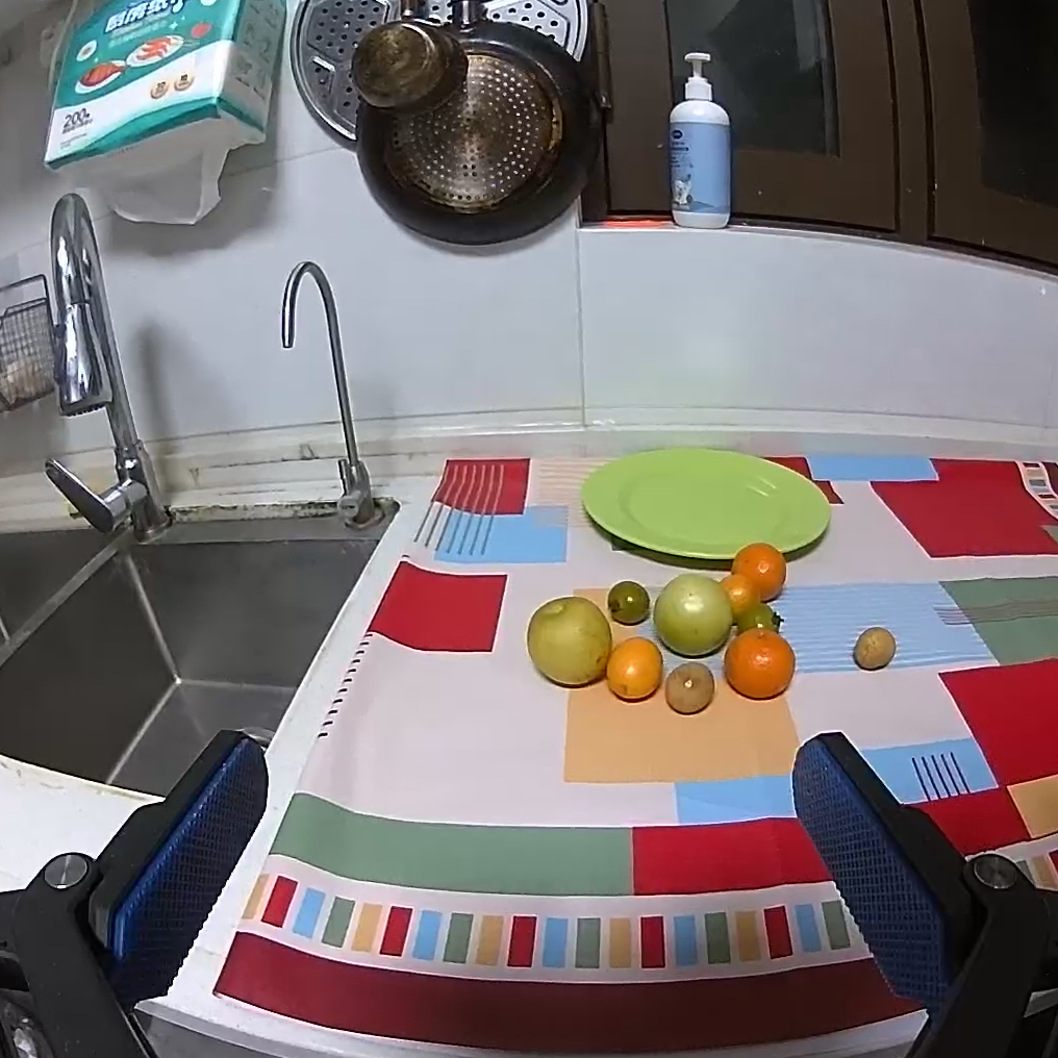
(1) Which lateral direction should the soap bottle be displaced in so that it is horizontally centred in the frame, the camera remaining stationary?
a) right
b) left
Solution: b
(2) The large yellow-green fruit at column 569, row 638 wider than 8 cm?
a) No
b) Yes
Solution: a
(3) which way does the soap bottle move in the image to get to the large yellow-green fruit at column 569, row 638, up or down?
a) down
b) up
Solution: a
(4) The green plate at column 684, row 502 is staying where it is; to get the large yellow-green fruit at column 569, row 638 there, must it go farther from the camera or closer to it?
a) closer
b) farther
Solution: b
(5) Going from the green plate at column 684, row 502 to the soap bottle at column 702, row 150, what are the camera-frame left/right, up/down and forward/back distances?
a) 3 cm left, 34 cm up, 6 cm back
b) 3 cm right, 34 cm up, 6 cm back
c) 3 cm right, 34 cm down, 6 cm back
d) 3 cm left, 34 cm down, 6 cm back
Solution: b
